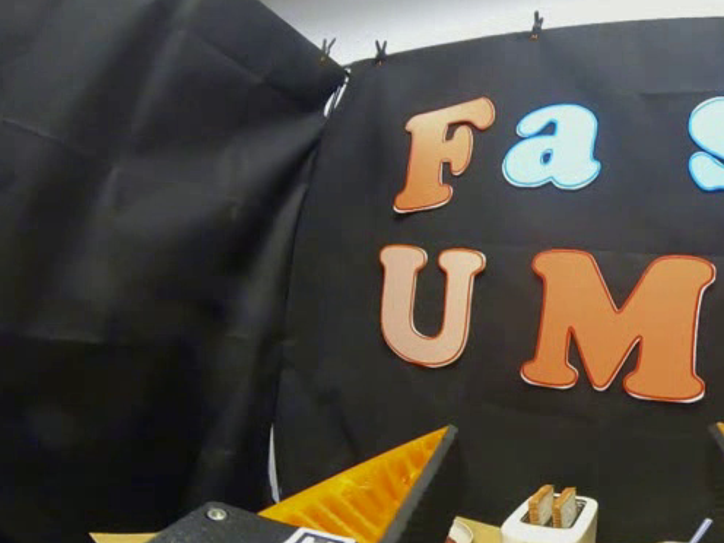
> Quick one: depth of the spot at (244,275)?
about 132.9cm
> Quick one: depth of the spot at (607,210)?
about 80.4cm
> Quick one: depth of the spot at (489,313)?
about 93.2cm
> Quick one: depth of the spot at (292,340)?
about 135.7cm
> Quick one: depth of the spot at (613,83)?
about 87.5cm
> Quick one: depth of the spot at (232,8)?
about 113.2cm
